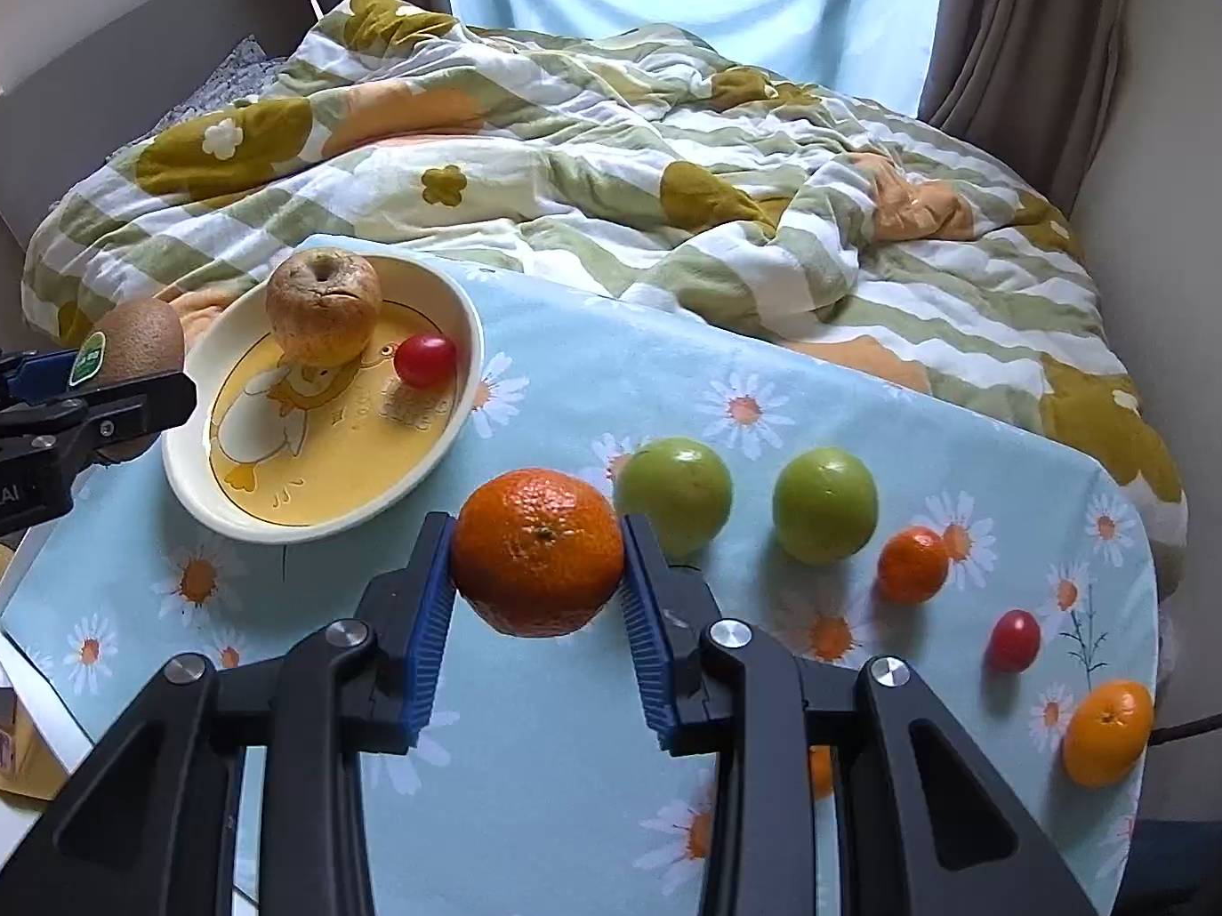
<question>If a finger tracing straight across the picture must touch the small mandarin at (x=911, y=565) before the large mandarin at (x=535, y=550), does it start from the left or right? Return JSON.</question>
<answer>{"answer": "right"}</answer>
<question>Of the two ends of the x-interval covering the kiwi at (x=140, y=338) and the large mandarin at (x=535, y=550), which, right or left, is set by the kiwi at (x=140, y=338)? Return JSON.</question>
<answer>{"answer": "left"}</answer>
<question>Which side of the kiwi at (x=140, y=338), right or left from the camera's view, is farther from the small mandarin at (x=911, y=565) for a hand to reach in? Return JSON.</question>
<answer>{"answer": "left"}</answer>
